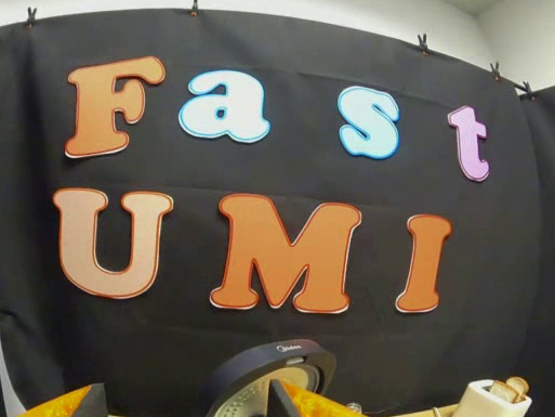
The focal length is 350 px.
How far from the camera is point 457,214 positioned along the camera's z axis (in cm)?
98.5

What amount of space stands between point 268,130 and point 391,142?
35.7cm

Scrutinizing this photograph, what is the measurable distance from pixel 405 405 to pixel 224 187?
956 mm

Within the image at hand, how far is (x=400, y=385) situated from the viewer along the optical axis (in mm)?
908

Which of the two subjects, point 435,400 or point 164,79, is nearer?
point 164,79

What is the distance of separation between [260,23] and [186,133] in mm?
479

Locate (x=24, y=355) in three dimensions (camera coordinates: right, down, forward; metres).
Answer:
(-0.734, 0.502, 0.738)

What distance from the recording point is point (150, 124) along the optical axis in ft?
2.71

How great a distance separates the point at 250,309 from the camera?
32.78 inches

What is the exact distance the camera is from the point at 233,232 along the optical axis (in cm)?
83.2

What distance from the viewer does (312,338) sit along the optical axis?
85.8 centimetres

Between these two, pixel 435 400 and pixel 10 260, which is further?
pixel 435 400

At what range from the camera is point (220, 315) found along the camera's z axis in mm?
821

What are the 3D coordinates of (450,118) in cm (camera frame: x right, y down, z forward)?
(59.0, -33.8, 101.2)

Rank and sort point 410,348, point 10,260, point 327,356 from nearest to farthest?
1. point 327,356
2. point 10,260
3. point 410,348

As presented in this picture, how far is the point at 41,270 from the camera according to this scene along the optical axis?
0.79m

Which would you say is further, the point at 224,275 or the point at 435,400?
the point at 435,400

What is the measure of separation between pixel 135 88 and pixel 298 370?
2.764ft

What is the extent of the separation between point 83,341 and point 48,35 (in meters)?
1.09

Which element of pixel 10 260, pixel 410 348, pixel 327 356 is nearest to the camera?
pixel 327 356

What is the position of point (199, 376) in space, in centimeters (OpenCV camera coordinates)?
(-18.5, 50.7, 80.4)

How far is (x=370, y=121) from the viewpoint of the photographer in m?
0.95

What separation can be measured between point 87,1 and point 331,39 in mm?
790
